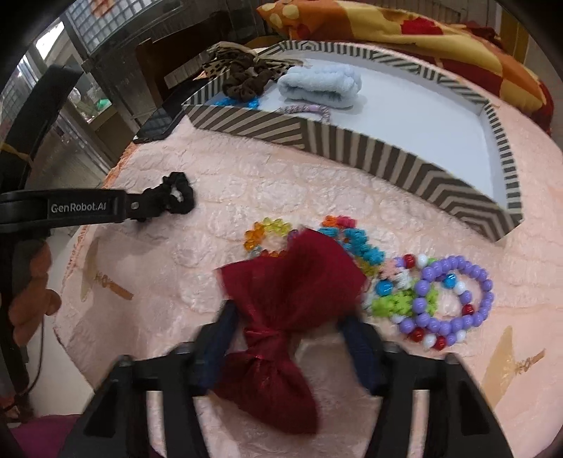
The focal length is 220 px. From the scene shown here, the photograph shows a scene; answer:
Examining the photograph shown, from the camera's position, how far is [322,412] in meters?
0.097

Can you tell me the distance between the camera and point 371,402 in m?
0.094

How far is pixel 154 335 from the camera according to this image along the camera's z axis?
0.416ft

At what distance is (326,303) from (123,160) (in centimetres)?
30.2

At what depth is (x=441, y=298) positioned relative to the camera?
0.360ft

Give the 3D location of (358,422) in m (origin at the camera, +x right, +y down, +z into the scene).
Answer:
(0.044, 0.101, 0.091)

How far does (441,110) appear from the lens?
171 mm

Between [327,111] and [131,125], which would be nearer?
[327,111]

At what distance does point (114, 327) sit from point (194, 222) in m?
0.116

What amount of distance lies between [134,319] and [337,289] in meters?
0.152

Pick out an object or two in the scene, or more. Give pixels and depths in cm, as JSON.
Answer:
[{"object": "red bow", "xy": [282, 317], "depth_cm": 9.9}]

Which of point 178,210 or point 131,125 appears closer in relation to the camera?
point 178,210

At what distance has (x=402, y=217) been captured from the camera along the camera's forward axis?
132 mm

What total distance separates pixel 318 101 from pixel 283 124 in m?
0.076

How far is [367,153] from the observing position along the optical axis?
0.425 ft

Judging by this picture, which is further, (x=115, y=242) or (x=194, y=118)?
(x=194, y=118)

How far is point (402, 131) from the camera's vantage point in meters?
0.161

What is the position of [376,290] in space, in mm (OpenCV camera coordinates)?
(53, 24, 116)
